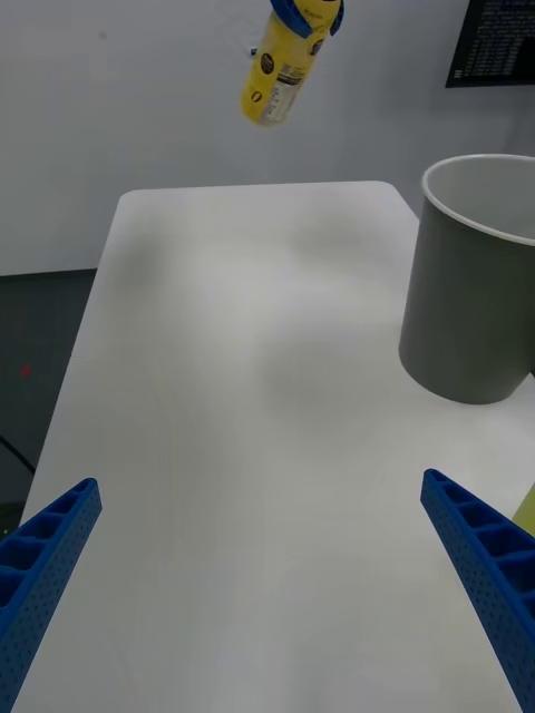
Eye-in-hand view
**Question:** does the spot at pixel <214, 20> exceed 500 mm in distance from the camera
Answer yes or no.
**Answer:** yes

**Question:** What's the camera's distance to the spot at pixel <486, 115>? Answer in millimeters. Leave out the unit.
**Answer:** 1667

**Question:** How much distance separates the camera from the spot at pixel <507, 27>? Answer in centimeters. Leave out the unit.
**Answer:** 132.5

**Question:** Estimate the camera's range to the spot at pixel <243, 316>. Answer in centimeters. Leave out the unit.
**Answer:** 60.8

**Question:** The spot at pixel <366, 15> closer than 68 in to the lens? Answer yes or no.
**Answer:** yes

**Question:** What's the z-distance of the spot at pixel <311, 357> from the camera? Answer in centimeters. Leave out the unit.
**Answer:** 56.1

